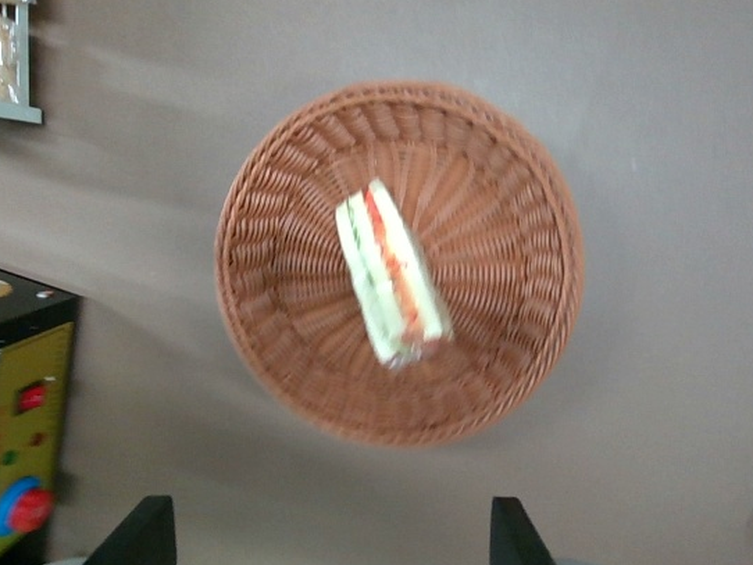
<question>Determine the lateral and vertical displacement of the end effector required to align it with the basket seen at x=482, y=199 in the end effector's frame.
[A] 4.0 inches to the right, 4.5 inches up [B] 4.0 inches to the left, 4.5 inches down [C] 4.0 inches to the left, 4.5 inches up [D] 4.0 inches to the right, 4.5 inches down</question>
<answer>A</answer>
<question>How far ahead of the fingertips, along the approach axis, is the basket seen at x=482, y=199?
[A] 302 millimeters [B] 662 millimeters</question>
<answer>A</answer>
